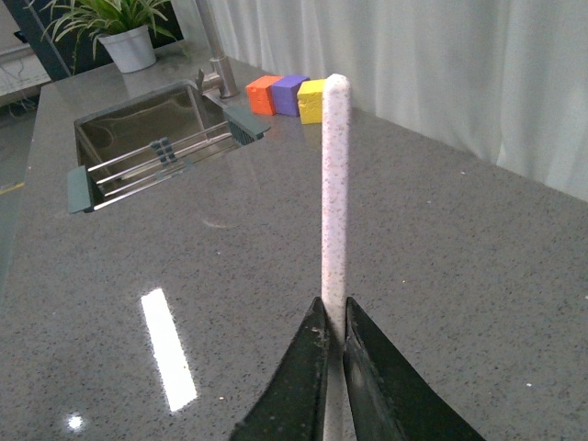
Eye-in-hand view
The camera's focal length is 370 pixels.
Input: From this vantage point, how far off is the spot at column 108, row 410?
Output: 32.0 centimetres
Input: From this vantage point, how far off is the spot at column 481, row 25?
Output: 43.4 centimetres
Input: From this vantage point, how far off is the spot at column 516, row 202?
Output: 44.3 centimetres
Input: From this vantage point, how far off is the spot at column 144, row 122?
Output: 103.5 centimetres
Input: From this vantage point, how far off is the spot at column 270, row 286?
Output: 40.0 centimetres
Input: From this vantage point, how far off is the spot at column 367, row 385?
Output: 7.6 centimetres
